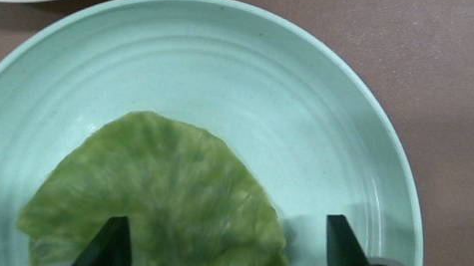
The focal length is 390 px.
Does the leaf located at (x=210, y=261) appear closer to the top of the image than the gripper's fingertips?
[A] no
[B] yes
[A]

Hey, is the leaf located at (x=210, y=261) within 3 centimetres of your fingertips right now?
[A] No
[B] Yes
[B]

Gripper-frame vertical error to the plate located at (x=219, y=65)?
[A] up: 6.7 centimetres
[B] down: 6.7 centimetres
[A]

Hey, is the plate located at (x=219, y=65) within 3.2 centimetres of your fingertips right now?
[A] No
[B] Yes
[A]

